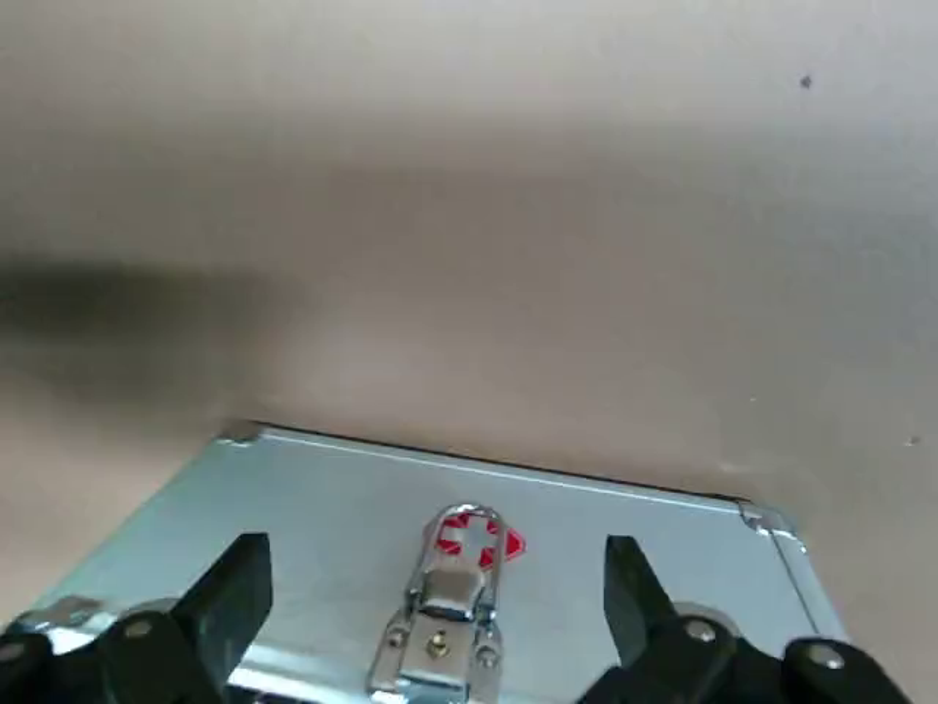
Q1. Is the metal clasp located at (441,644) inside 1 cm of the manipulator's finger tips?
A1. nope

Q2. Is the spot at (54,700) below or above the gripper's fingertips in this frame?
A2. below

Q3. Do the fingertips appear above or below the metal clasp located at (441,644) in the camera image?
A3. above

